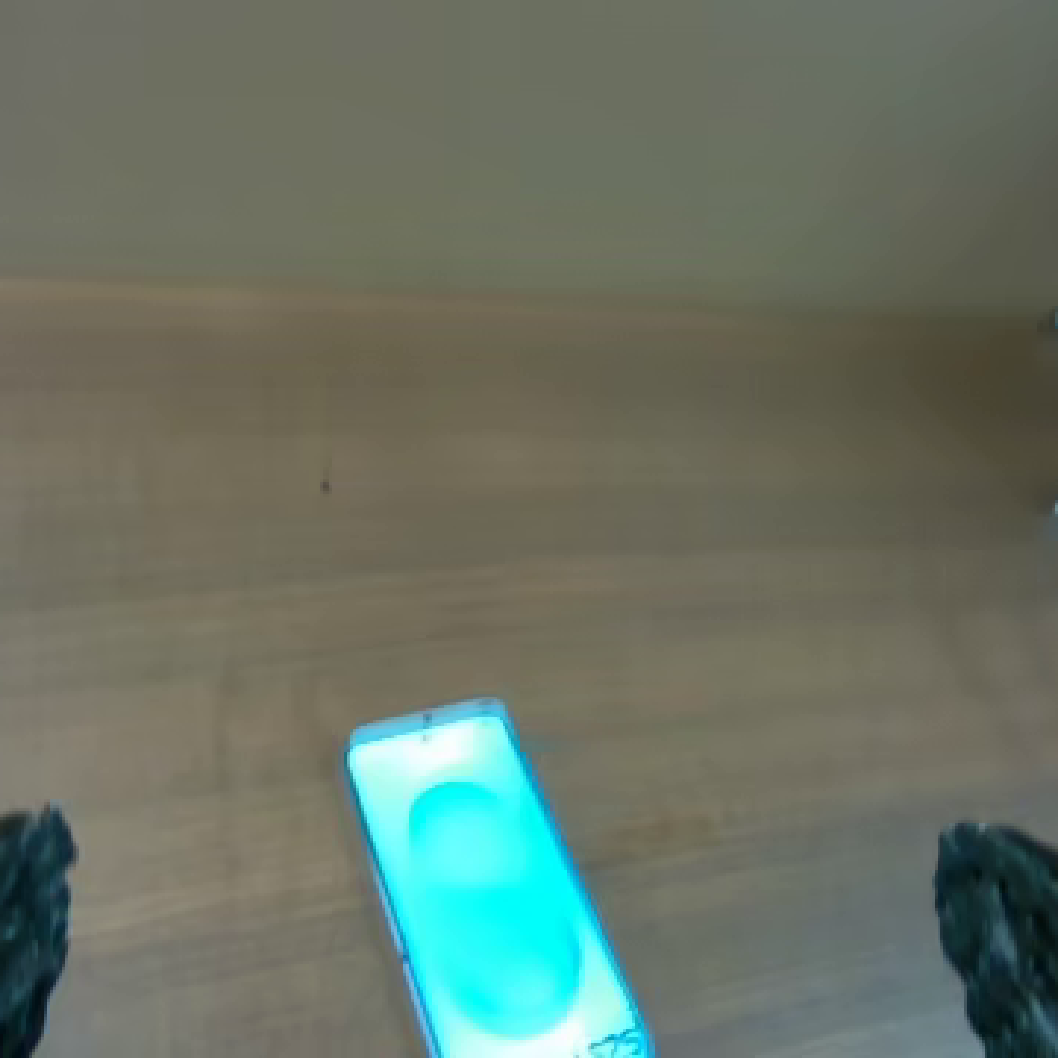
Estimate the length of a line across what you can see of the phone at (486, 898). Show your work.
Actual size ≈ 7.0 cm
Endpoints: (391, 934), (573, 867)
Size in pixels = sqrt((573 - 391)^2 + (934 - 867)^2) = 194 px
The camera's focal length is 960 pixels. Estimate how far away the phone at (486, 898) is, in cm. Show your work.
Depth = focal length * actual size / size in pixels = 960 * 7.0 / 194 = 34.6 cm
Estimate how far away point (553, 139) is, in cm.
56.0
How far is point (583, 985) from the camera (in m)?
0.33
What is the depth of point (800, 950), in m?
0.36
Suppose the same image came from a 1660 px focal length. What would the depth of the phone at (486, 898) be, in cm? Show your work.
Depth = focal length * actual size / size in pixels = 1660 * 7.0 / 194 = 59.9 cm
